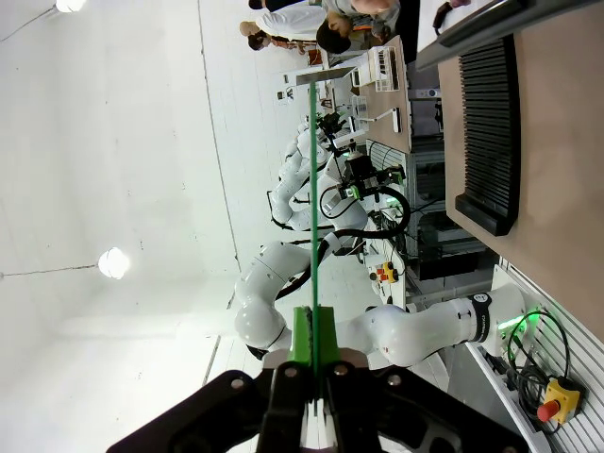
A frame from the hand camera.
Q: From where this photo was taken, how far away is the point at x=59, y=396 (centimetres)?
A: Approx. 303 centimeters.
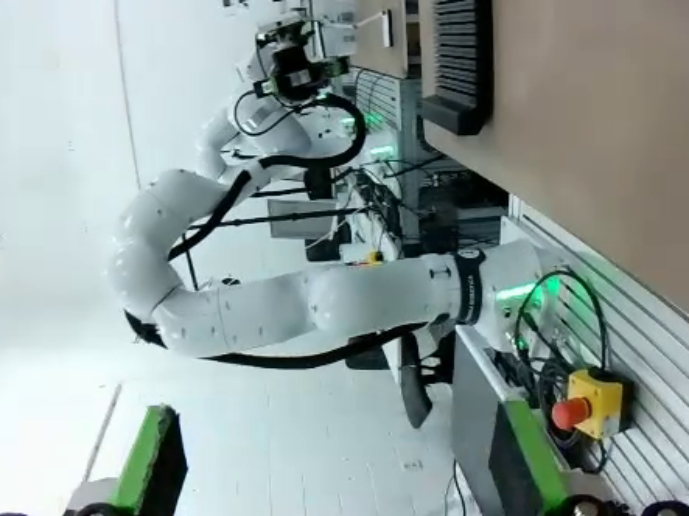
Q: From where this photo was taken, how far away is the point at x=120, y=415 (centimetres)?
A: Approx. 363 centimeters.
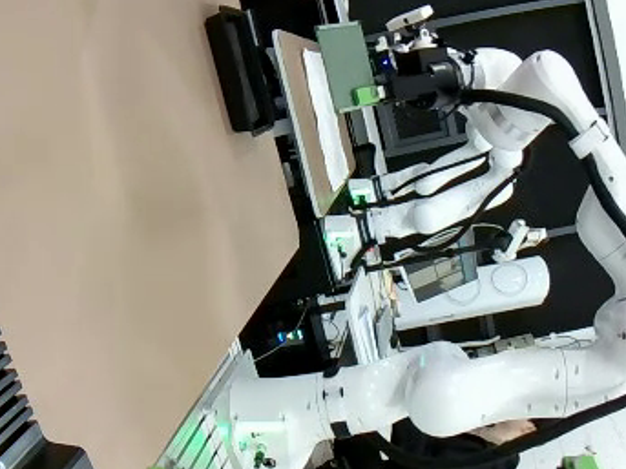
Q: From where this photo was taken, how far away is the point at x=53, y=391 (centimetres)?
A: Approx. 39 centimeters.
